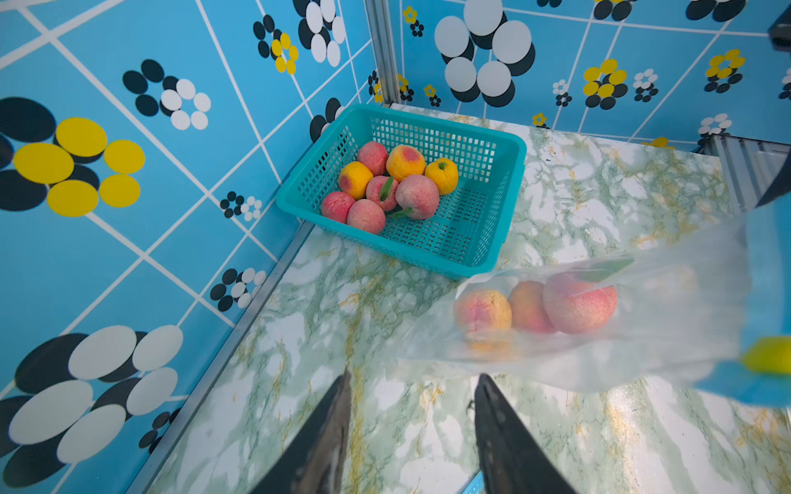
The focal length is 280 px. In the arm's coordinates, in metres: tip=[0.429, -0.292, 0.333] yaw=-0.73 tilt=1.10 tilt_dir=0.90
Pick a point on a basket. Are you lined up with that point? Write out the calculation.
Basket: pixel (518, 154)
Spot straight below the gripper: (435, 430)
Error right in the picture ≈ 0.156 m
Error up in the picture ≈ 0.344 m
Picture right, in the arm's axes = (cos(yaw), sin(yaw)) = (cos(-0.73), sin(-0.73)) = (0.745, -0.667)
Picture up, in the arm's axes = (-sin(yaw), cos(yaw)) = (0.667, 0.745)
Move = error right × picture right + error up × picture up = 0.156 × (0.745, -0.667) + 0.344 × (0.667, 0.745) = (0.346, 0.152) m
New position = tip + move = (0.429, -0.292) + (0.346, 0.152) = (0.775, -0.140) m
Distance to move = √(0.346² + 0.152²) = 0.378 m
Lined up (within 0.02 m)? 0.378 ≥ 0.02, so no
